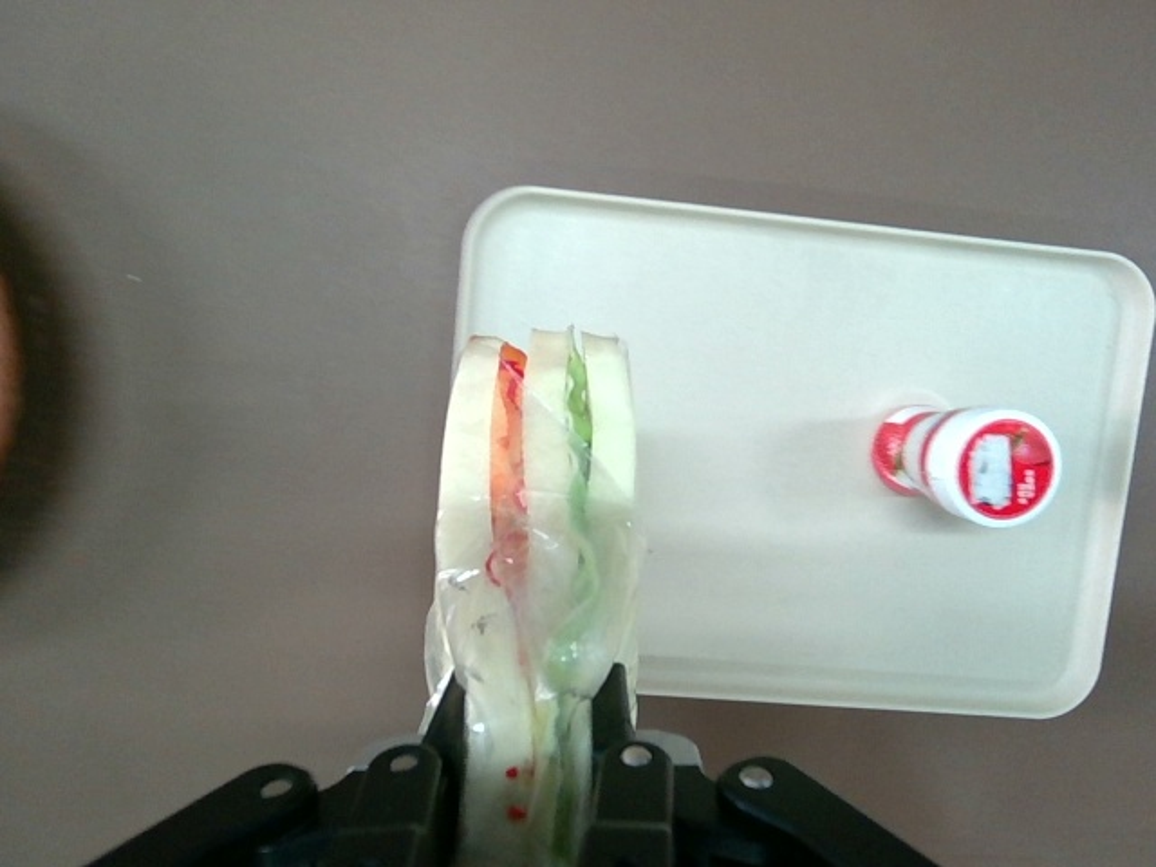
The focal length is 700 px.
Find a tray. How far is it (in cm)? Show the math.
Pixel: (801, 586)
Opposite edges: (761, 699), (815, 220)
Apparent size = √((815 - 761)² + (699 - 220)²) = 482 px
True size ≈ 26.6 cm
Depth = focal length × true size / apparent size = 700 × 26.6 / 482 = 38.6 cm
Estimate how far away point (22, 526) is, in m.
0.368
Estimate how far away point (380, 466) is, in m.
0.376
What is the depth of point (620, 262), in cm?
37.0
